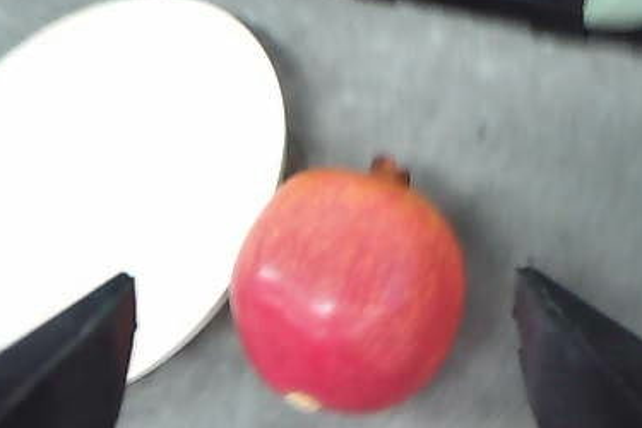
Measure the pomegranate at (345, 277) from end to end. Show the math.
True size ≈ 7.6 cm
Opposite edges: (327, 168), (368, 410)
Apparent size = √((368 − 327)² + (410 − 168)²) = 245 px
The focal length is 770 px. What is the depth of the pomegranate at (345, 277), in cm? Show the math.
Distance from the camera = focal length × true size / apparent size = 770 × 7.6 / 245 = 23.9 cm
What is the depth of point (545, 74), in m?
0.32
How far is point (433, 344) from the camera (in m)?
0.24
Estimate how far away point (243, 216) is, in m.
0.33
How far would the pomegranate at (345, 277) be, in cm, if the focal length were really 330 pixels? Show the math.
Distance from the camera = focal length × true size / apparent size = 330 × 7.6 / 245 = 10.2 cm
